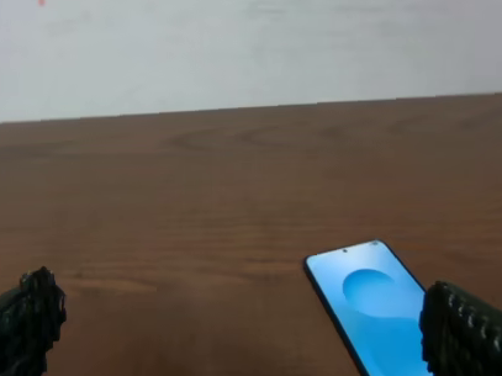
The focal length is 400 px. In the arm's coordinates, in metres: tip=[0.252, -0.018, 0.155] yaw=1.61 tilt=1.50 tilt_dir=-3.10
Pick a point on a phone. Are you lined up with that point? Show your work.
Phone: at (370, 292)
Where the gripper would land if it went straight down: below the picture
Gap right in the picture ≈ 0.093 m
Gap up in the picture ≈ 0.142 m
Picture right, in the arm's axes = (cos(yaw), sin(yaw)) = (cos(1.61), sin(1.61)) = (-0.039, 0.999)
Picture up, in the arm's axes = (-sin(yaw), cos(yaw)) = (-0.999, -0.039)
Move = gap right × picture right + gap up × picture up = 0.093 × (-0.039, 0.999) + 0.142 × (-0.999, -0.039) = (-0.145, 0.087) m
New position = tip + move = (0.252, -0.018) + (-0.145, 0.087) = (0.107, 0.069) m
Distance to move = √((-0.145)² + 0.087²) = 0.169 m
Lined up (within 0.02 m)? 0.169 ≥ 0.02, so no
